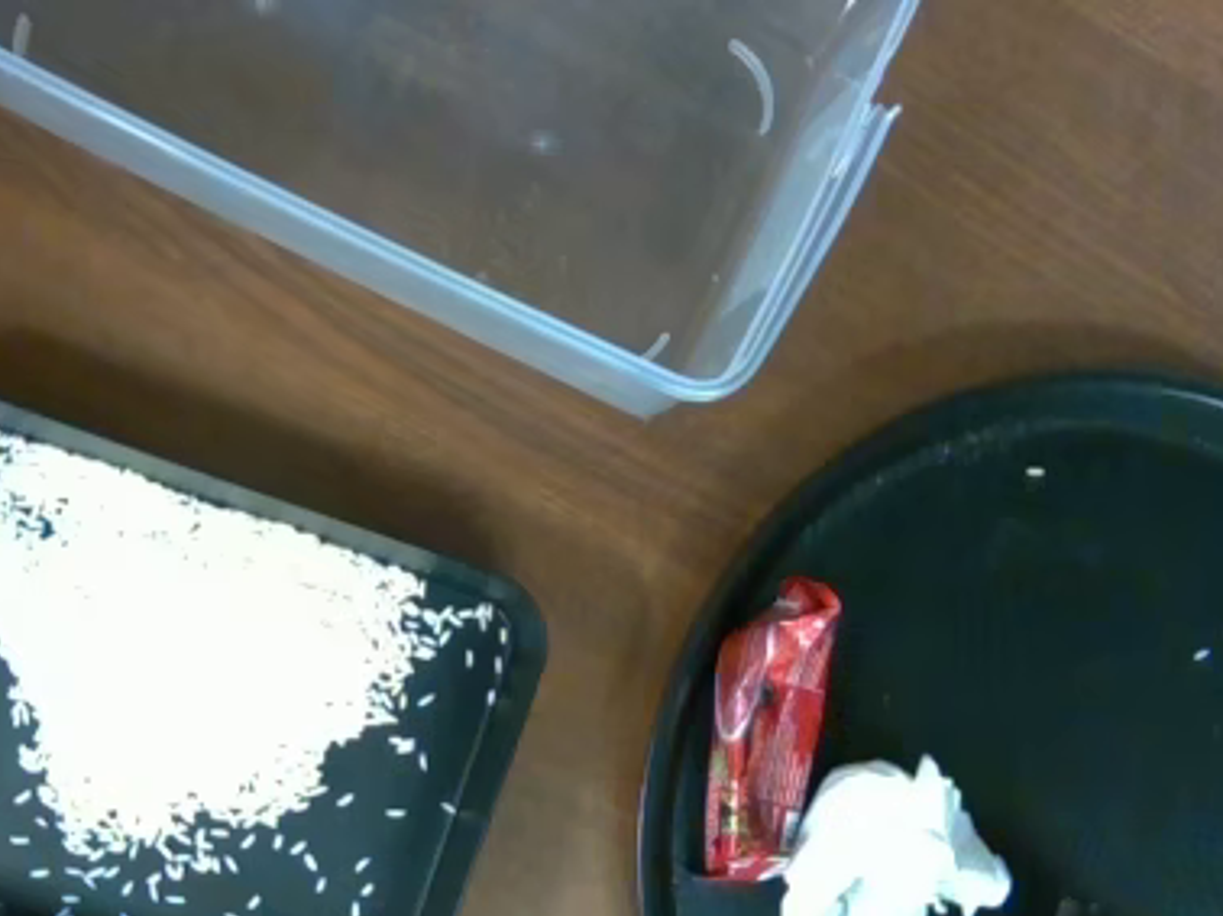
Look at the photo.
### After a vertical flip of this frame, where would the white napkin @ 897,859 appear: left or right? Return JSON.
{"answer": "right"}

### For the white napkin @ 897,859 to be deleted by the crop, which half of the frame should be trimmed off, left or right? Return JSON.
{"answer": "right"}

